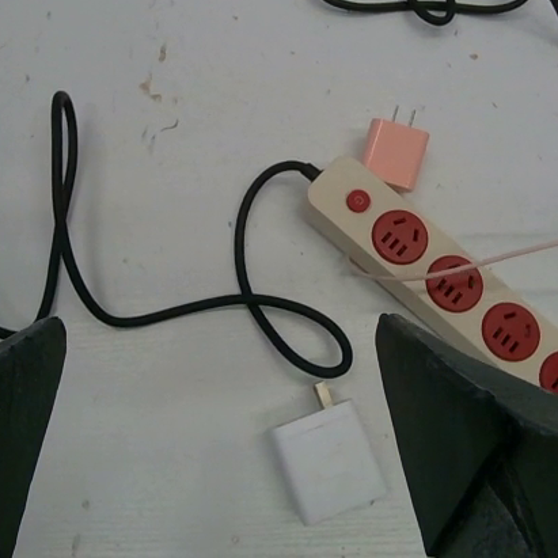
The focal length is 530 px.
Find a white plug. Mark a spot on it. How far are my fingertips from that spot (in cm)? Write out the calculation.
Where the fingertips would meet: at (222, 324), depth ≈ 14.8 cm
White plug: at (331, 473), depth ≈ 29.9 cm
Forward = object depth - fingertip depth = 29.9 - 14.8 = 15.1 cm
Right of the fingertips ≈ 5.4 cm
Down from the fingertips ≈ 11.0 cm
Total distance = sqrt(forward^2 + right^2 + down^2) = sqrt(15.1^2 + 5.4^2 + 11.0^2) = 19.4 cm
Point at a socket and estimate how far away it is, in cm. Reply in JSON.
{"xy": [474, 323], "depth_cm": 32.9}
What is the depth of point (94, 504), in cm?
31.7
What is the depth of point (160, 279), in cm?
36.3
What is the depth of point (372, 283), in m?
0.367
